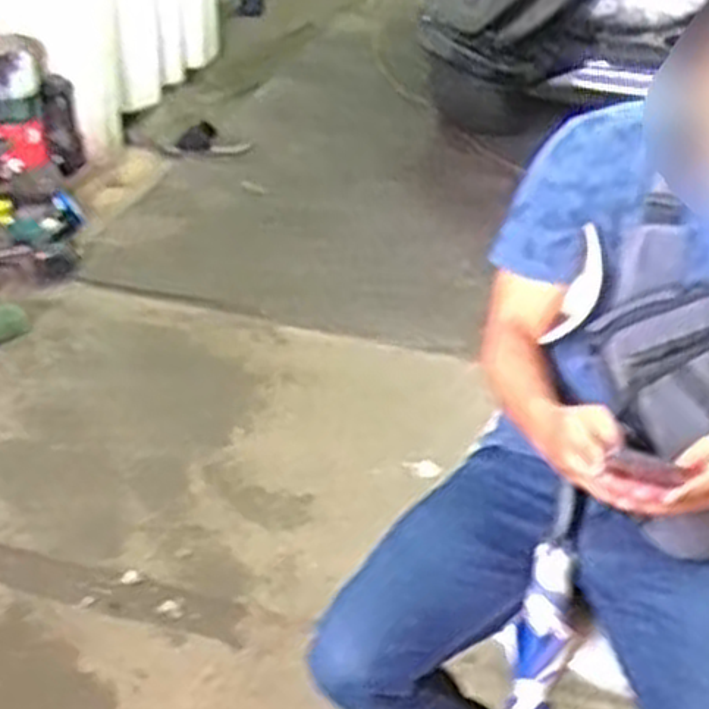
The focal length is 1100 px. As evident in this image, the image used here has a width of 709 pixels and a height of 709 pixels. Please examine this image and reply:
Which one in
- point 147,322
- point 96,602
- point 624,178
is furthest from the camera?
point 147,322

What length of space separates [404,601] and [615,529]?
0.26 meters

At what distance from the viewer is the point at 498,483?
54.42 inches

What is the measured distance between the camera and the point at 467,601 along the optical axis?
1.28m

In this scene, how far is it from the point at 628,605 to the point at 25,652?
1.01 meters

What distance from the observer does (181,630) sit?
1.82m

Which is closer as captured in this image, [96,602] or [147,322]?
[96,602]

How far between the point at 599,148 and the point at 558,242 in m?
0.11

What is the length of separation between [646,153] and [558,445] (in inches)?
14.27

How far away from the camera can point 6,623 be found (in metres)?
1.80

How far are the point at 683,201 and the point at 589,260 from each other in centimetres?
12.0

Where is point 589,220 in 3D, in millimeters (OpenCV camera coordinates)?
(271, -152, 1335)

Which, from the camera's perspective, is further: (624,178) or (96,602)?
(96,602)

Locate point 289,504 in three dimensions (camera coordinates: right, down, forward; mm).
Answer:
(-124, 289, 2096)

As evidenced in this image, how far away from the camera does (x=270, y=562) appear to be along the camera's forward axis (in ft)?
6.46

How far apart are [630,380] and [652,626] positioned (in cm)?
27.8

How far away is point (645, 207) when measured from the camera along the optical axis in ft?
4.32

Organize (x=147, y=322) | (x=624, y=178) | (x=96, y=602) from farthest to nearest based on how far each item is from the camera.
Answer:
1. (x=147, y=322)
2. (x=96, y=602)
3. (x=624, y=178)

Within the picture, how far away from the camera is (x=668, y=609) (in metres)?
1.24

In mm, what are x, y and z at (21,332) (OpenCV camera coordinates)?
(-759, -49, 2484)

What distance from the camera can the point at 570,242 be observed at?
135.0 centimetres

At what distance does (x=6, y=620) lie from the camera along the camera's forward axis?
5.913 ft

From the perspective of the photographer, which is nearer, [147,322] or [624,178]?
[624,178]
